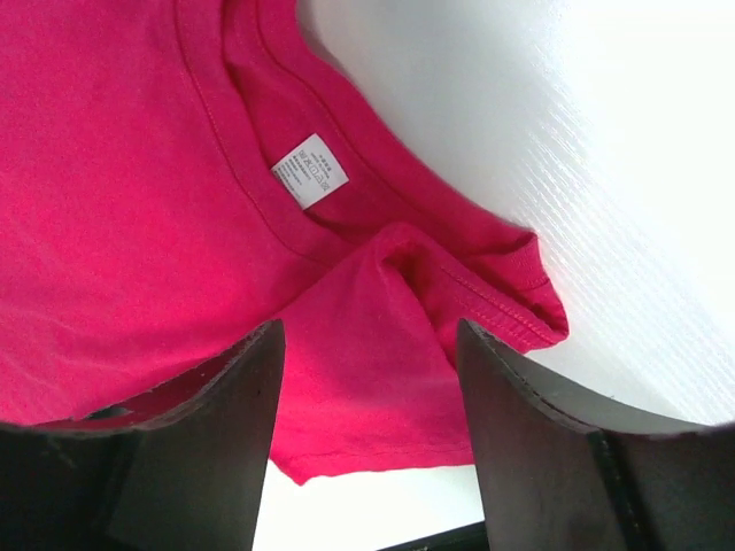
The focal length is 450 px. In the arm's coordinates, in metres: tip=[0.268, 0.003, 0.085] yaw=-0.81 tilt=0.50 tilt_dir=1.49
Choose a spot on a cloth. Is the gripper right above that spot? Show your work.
Cloth: at (154, 240)
Where the gripper would land: (404, 261)
Gap right in the image ≈ -0.155 m
Gap up in the image ≈ -0.025 m, ignoring height (the point only appears above the landing spot because of the viewpoint)
Image right, in the arm's axes = (cos(yaw), sin(yaw)) = (cos(-0.81), sin(-0.81)) = (0.689, -0.724)
Image up, in the arm's axes = (-sin(yaw), cos(yaw)) = (0.724, 0.689)
Move = gap right × image right + gap up × image up = -0.155 × (0.689, -0.724) + (-0.025) × (0.724, 0.689) = (-0.125, 0.095) m
Target = tip + move = (0.268, 0.003) + (-0.125, 0.095) = (0.143, 0.098) m
Distance to move = √((-0.125)² + 0.095²) = 0.157 m
Lined up (within 0.02 m)? 0.157 ≥ 0.02, so no
